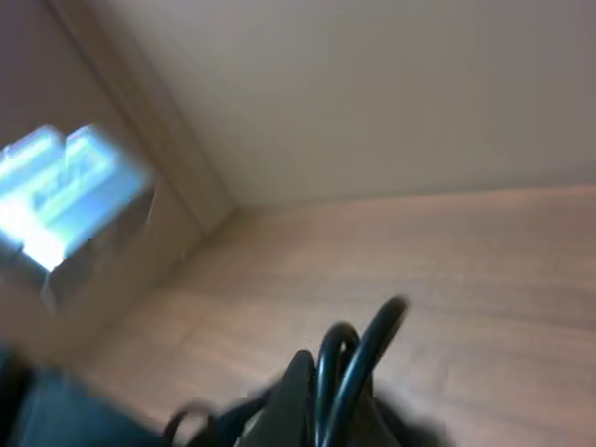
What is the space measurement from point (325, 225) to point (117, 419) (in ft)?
2.047

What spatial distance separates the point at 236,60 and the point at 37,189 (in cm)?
66.6

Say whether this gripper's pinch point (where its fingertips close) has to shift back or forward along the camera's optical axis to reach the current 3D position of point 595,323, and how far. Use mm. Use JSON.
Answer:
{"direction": "forward", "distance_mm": 235}

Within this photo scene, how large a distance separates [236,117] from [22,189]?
72.9 cm

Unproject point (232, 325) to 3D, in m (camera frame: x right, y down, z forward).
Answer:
(-0.094, 0.149, 0.591)

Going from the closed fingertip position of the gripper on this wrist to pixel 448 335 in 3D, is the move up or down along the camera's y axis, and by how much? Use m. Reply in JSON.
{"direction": "down", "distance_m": 0.078}

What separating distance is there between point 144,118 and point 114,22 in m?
0.192

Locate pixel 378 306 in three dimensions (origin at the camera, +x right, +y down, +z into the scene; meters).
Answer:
(0.097, 0.099, 0.480)

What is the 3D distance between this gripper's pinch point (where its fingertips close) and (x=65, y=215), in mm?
77

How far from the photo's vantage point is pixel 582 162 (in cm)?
47.5

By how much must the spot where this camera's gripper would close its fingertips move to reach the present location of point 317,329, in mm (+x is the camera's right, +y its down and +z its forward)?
(19, 96, 401)

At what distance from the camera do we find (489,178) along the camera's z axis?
22.21 inches

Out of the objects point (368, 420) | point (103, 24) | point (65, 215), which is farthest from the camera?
point (103, 24)

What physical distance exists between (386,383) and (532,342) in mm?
138

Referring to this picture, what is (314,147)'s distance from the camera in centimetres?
73.2

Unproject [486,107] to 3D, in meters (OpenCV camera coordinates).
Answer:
(0.244, -0.151, 0.506)

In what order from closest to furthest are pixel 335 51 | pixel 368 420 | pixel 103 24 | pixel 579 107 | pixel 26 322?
pixel 368 420 < pixel 579 107 < pixel 335 51 < pixel 26 322 < pixel 103 24

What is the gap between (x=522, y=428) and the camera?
0.292 m

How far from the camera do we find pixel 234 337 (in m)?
0.566

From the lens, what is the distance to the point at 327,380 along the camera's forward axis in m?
0.075

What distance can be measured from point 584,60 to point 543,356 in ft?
1.045

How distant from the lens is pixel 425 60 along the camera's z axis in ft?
1.695

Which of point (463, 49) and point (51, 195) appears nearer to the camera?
point (51, 195)

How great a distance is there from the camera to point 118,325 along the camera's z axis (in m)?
0.766

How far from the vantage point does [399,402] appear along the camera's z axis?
1.183 ft

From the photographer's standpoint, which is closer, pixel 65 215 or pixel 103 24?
pixel 65 215

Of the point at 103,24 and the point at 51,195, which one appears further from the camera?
the point at 103,24
